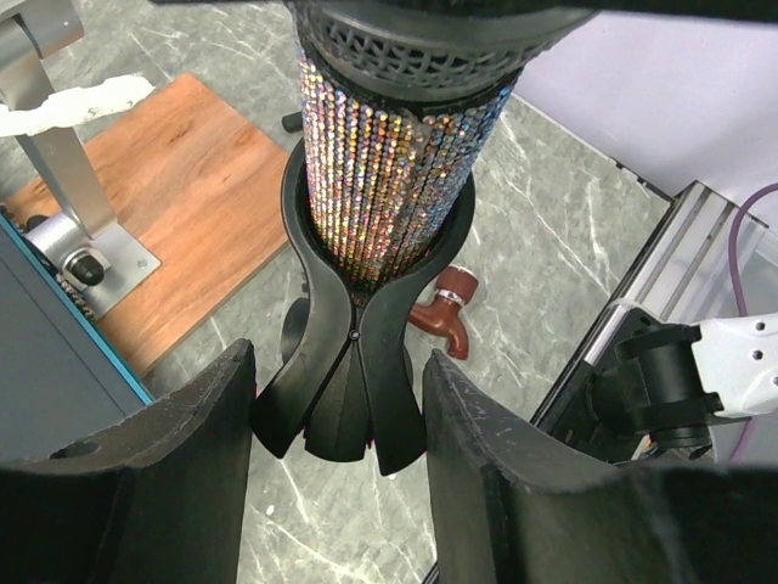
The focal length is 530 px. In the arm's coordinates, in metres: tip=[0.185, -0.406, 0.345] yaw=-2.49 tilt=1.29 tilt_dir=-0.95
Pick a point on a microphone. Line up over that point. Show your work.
Microphone: pixel (382, 169)
Where the gripper would land: (346, 356)
Gap right in the picture ≈ 0.000 m
Gap up in the picture ≈ 0.013 m
Picture right, in the arm's axes = (cos(yaw), sin(yaw)) = (cos(-2.49), sin(-2.49)) = (-0.795, -0.606)
Picture up, in the arm's axes = (-sin(yaw), cos(yaw)) = (0.606, -0.795)
Move = gap right · picture right + gap up · picture up = 0.000 · (-0.795, -0.606) + 0.013 · (0.606, -0.795) = (0.008, -0.010) m
New position = tip + move = (0.185, -0.406) + (0.008, -0.010) = (0.193, -0.416) m
Length of the move = √(0.008² + (-0.010)²) = 0.013 m
Lined up to begin with (within 0.02 m)? 0.013 < 0.02, so yes
